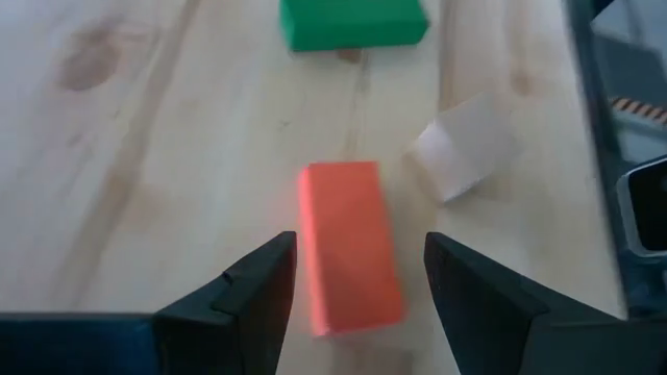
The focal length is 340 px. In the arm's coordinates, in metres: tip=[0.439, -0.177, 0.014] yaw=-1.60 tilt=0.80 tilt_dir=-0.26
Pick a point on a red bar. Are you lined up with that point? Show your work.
Red bar: at (349, 247)
Spot straight below the gripper: (358, 256)
Gap right in the picture: about -0.003 m
Gap up in the picture: about 0.003 m
Picture right, in the arm's axes = (cos(yaw), sin(yaw)) = (cos(-1.60), sin(-1.60)) = (-0.029, -1.000)
Picture up, in the arm's axes = (-sin(yaw), cos(yaw)) = (1.000, -0.029)
Move = gap right * picture right + gap up * picture up = -0.003 * (-0.029, -1.000) + 0.003 * (1.000, -0.029) = (0.003, 0.003) m
New position = tip + move = (0.439, -0.177) + (0.003, 0.003) = (0.442, -0.174) m
Distance to move = sqrt(0.003^2 + 0.003^2) = 0.004 m
Lined up (within 0.02 m)? 0.004 < 0.02, so yes
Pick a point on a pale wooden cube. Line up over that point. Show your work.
Pale wooden cube: at (462, 158)
Spot straight below the gripper: (358, 256)
Gap right in the picture: about 0.044 m
Gap up in the picture: about 0.041 m
Picture right, in the arm's axes = (cos(yaw), sin(yaw)) = (cos(-1.60), sin(-1.60)) = (-0.029, -1.000)
Picture up, in the arm's axes = (-sin(yaw), cos(yaw)) = (1.000, -0.029)
Move = gap right * picture right + gap up * picture up = 0.044 * (-0.029, -1.000) + 0.041 * (1.000, -0.029) = (0.040, -0.045) m
New position = tip + move = (0.439, -0.177) + (0.040, -0.045) = (0.479, -0.222) m
Distance to move = sqrt(0.040^2 + (-0.045)^2) = 0.060 m
Already lined up (within 0.02 m)? 0.060 >= 0.02, so no
